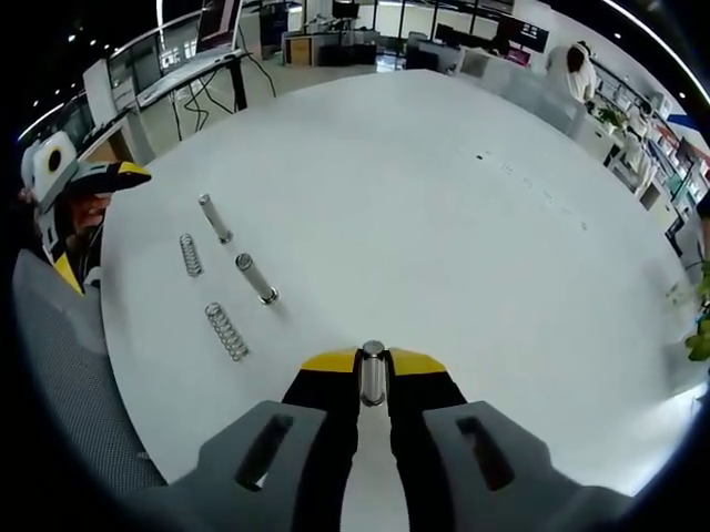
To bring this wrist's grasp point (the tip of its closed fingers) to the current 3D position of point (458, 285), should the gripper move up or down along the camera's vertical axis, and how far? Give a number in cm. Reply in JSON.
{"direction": "up", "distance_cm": 3.5}

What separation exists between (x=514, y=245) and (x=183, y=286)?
1.253ft

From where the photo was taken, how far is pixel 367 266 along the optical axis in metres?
0.220

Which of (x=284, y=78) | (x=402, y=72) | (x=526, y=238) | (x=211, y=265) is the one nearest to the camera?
(x=211, y=265)

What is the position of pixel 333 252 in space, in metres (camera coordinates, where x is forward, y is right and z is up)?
(0.229, -0.029, 0.005)

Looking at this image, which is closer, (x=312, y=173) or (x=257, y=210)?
(x=257, y=210)

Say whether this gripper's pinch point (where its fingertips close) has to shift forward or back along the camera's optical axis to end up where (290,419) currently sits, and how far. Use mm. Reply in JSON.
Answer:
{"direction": "back", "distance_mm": 68}

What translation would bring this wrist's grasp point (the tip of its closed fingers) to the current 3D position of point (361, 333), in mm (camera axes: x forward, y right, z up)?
(55, -6, 2)

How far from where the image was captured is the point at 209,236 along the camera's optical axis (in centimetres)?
23.2

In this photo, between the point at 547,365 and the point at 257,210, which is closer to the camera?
the point at 547,365

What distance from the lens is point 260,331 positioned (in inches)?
6.84

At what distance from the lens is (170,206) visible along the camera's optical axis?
0.262 m

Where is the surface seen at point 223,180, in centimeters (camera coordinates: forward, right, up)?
(29.8, -21.1, 11.7)

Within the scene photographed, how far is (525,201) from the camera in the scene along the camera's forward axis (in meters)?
0.313

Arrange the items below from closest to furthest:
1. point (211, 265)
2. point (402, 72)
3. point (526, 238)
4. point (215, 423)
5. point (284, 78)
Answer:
point (215, 423)
point (211, 265)
point (526, 238)
point (402, 72)
point (284, 78)

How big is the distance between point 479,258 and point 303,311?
188 millimetres

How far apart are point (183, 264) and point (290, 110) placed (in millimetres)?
417

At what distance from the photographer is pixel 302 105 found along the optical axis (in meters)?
0.456

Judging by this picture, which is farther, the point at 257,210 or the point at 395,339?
the point at 257,210

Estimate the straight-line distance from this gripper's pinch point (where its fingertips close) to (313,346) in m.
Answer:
0.063

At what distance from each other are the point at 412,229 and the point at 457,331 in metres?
0.120

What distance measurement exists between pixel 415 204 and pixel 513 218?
0.148 metres

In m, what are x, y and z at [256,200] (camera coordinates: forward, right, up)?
(0.272, -0.135, 0.073)

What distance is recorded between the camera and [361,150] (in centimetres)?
35.4

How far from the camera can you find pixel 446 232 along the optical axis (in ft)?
0.838

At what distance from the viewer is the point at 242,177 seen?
301mm

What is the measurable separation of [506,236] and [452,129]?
299 millimetres
